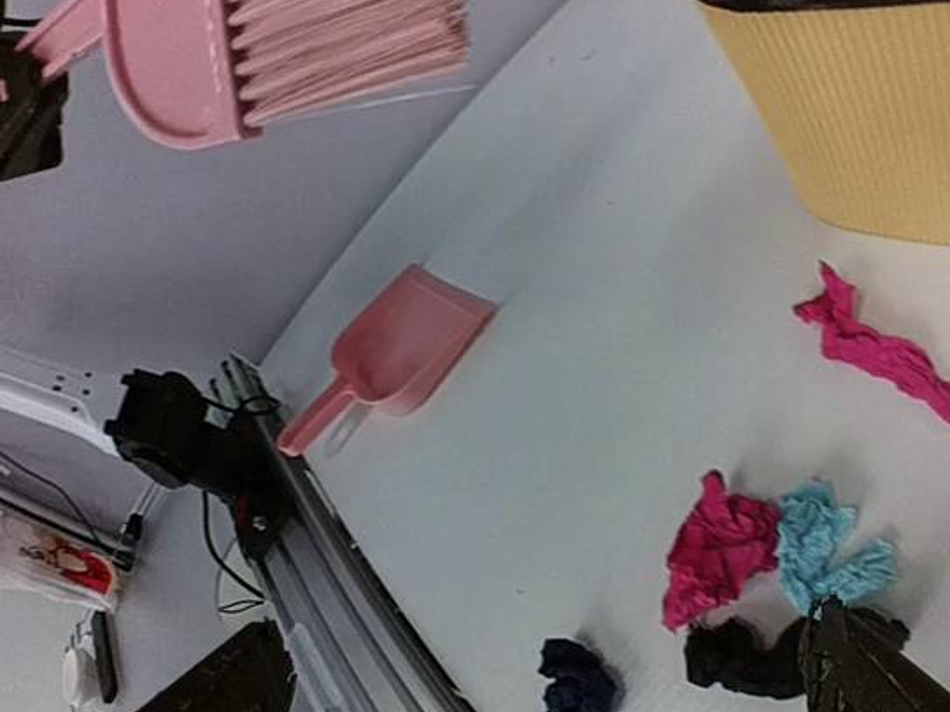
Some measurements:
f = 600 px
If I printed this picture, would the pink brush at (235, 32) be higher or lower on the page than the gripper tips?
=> The pink brush at (235, 32) is higher in the picture.
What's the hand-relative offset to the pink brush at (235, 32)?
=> Reaching the pink brush at (235, 32) means the fingers travel 7.3 cm to the left, 10.6 cm up and 7.9 cm forward.
